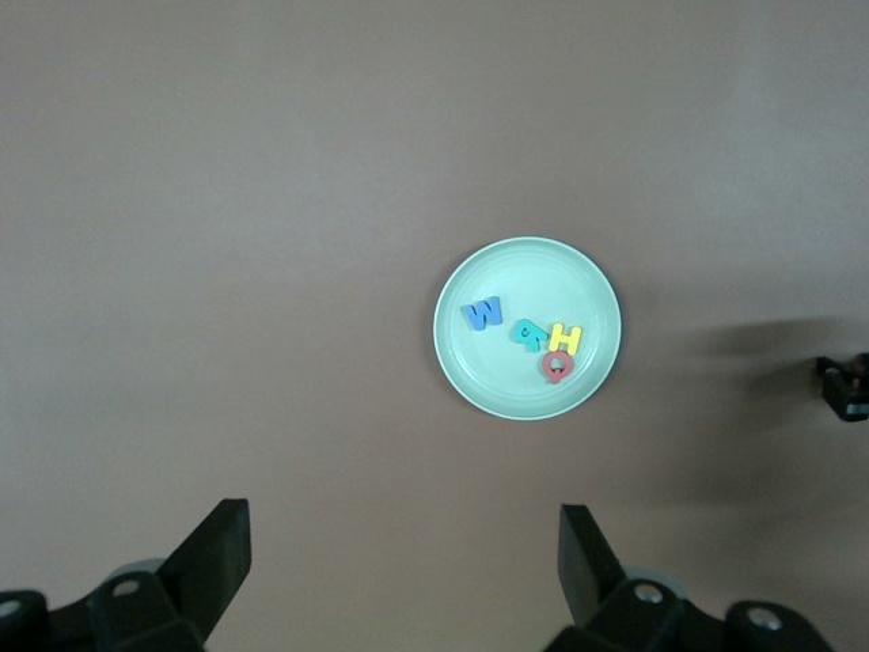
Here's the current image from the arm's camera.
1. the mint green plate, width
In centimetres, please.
19.9 centimeters
